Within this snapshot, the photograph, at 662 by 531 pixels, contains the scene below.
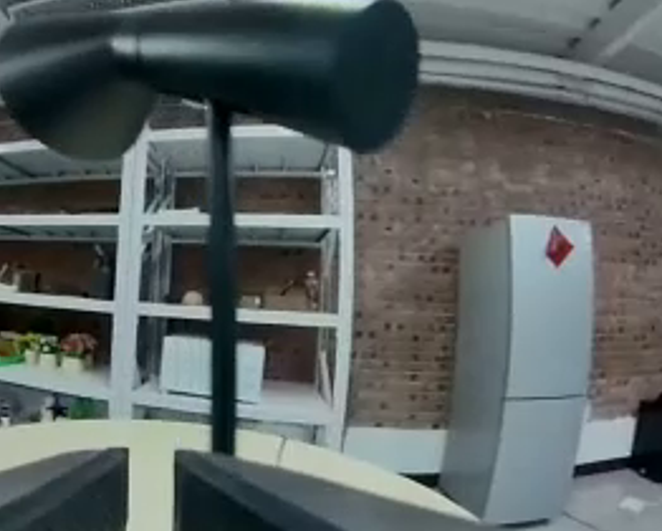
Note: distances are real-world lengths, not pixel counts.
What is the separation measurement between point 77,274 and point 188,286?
0.741 m

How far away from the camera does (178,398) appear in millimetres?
1528

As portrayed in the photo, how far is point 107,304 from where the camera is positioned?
154.3cm

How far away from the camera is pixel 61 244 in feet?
6.575

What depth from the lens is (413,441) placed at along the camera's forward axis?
234.0 centimetres

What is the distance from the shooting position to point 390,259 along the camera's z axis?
2422 millimetres

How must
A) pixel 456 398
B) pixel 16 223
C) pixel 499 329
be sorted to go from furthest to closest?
pixel 456 398
pixel 499 329
pixel 16 223

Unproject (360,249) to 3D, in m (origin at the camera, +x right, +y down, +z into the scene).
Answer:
(0.172, -0.096, 2.400)

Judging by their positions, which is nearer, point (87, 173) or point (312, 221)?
point (312, 221)

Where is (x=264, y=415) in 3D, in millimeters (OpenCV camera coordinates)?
(-248, 636, 1571)

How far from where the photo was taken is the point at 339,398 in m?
1.603

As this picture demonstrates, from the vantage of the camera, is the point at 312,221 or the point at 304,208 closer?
the point at 312,221

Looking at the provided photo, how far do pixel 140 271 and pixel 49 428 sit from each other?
1.125m

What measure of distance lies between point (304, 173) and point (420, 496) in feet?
6.299

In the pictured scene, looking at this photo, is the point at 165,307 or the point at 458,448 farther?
the point at 458,448

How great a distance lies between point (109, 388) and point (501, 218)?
2478 millimetres

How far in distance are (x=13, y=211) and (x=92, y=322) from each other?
1003 mm

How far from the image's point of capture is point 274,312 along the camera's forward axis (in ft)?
5.302

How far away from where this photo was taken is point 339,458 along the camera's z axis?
79.7 cm

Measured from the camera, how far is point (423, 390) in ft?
7.797

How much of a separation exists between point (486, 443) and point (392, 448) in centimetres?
60.0

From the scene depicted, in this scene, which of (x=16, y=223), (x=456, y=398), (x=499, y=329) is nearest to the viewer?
(x=16, y=223)

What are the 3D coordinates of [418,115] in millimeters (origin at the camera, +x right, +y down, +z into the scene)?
(600, -943, 2560)
